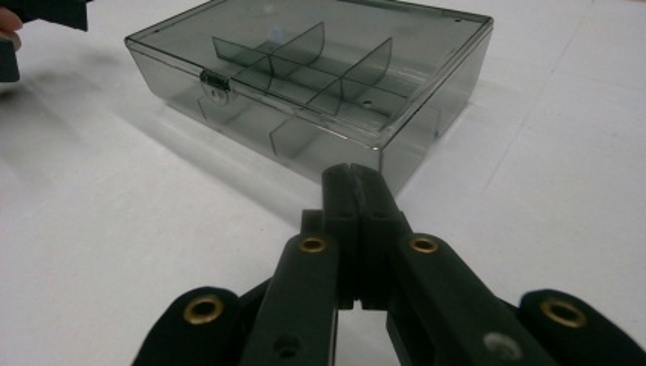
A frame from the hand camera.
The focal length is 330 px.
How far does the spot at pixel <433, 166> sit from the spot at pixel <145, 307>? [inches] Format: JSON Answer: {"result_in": 5.8}
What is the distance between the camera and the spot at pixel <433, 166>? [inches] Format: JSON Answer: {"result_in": 6.8}
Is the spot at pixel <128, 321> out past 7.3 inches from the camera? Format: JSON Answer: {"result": false}
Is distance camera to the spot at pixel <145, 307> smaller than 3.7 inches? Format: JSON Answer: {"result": false}
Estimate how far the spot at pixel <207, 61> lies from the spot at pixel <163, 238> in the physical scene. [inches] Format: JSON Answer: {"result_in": 6.0}
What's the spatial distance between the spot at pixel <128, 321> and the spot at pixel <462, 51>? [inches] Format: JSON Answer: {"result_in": 7.4}
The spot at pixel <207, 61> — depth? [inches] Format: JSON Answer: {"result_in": 9.9}
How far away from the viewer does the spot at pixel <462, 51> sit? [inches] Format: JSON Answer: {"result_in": 6.3}
